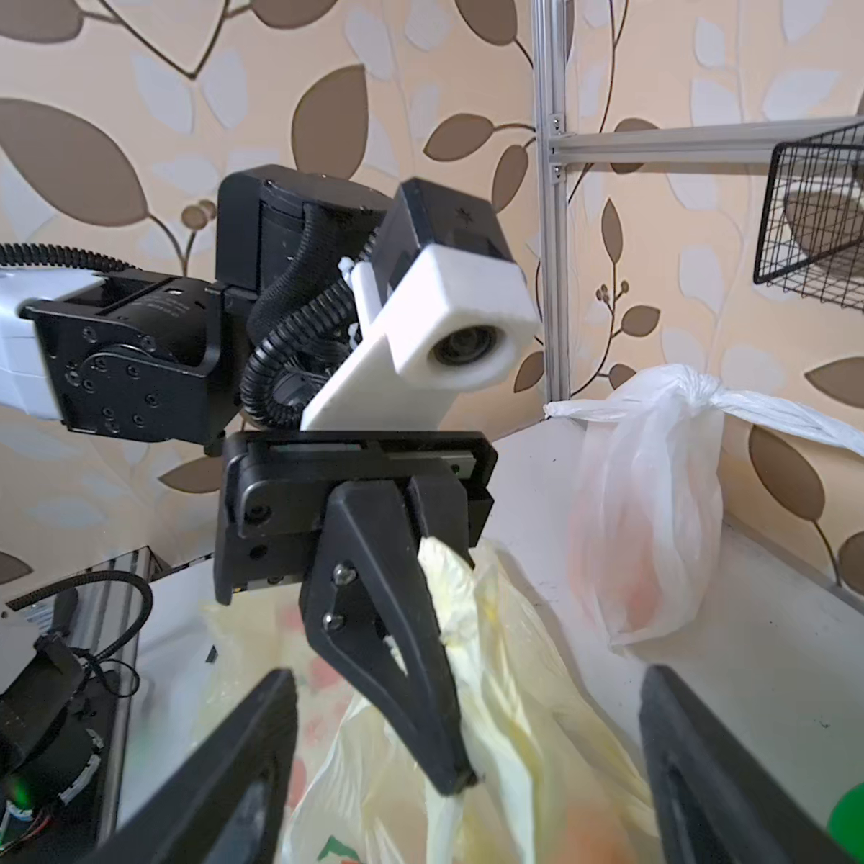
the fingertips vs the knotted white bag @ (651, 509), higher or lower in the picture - Lower.
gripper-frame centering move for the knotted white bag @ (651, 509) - 7.0 in right and 7.4 in down.
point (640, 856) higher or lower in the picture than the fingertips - Lower.
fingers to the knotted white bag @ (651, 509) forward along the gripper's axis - 12.6 in.
